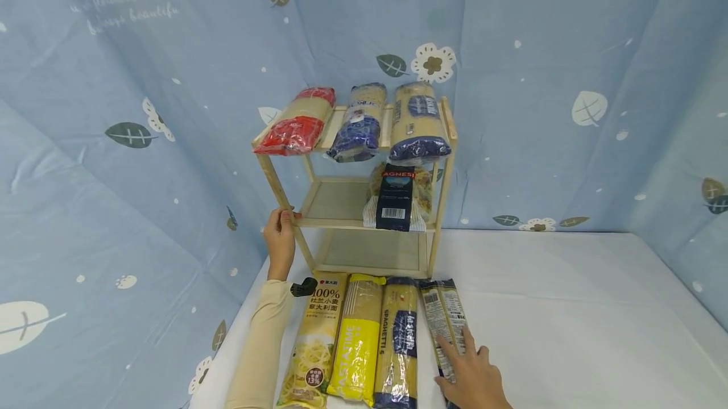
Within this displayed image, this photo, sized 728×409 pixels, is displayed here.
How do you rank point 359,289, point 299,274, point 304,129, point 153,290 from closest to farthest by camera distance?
point 304,129 → point 153,290 → point 359,289 → point 299,274

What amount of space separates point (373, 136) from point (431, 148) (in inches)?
3.00

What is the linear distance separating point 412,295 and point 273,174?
41.2 centimetres

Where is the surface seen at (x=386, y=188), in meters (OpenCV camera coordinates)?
(0.038, -0.034, 0.504)

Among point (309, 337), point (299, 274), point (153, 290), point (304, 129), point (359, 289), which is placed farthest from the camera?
point (299, 274)

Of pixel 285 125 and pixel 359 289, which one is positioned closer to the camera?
pixel 285 125

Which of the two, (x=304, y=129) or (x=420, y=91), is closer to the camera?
(x=304, y=129)

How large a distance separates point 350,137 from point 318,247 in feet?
1.581

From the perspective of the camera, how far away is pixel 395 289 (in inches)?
23.80

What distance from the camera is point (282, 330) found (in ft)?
1.409

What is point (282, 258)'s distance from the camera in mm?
478

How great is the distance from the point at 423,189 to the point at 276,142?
0.303m

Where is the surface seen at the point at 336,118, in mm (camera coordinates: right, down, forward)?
(-56, -175, 485)

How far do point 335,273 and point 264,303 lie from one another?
0.849 ft

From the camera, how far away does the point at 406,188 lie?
49.8 centimetres

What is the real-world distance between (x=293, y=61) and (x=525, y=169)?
0.560 meters

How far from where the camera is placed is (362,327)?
55.0 centimetres

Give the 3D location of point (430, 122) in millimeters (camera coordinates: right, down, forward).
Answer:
(87, -123, 358)

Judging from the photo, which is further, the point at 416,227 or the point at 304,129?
the point at 416,227

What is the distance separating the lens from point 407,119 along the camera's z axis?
379 mm

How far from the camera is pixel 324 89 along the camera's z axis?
1.652ft

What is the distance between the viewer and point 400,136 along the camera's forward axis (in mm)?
350

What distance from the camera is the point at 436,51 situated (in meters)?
0.466
